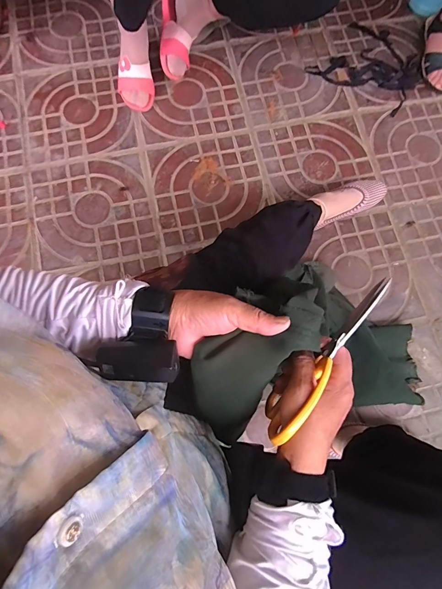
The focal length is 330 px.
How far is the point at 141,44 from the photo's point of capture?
883mm

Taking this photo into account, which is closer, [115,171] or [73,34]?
[115,171]

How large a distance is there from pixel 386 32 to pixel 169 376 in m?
1.289

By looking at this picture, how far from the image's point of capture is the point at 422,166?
951 millimetres

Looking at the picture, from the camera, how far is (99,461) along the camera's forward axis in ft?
0.599

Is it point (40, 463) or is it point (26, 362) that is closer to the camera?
point (40, 463)

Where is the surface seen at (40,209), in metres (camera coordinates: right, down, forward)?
(-0.489, -0.231, 0.903)

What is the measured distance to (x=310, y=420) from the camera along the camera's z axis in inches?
11.91

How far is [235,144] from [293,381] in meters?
0.828

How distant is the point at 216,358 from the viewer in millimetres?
313

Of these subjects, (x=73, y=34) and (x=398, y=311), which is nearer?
(x=398, y=311)

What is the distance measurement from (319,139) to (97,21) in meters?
0.780

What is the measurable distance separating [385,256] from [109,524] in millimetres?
908

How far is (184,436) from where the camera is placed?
332 millimetres

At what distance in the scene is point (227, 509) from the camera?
1.046ft

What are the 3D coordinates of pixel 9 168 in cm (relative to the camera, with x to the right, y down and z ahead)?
(-59.3, -35.5, 93.2)

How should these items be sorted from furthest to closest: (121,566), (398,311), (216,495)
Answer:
(398,311), (216,495), (121,566)

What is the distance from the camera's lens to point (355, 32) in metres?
1.045

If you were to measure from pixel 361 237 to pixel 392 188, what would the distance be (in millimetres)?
177

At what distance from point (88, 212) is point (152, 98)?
15.62 inches

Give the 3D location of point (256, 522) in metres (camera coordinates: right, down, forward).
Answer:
(0.032, 0.200, 0.292)

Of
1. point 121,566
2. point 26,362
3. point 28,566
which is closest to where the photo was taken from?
point 28,566

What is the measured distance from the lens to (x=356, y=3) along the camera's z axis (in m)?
1.061
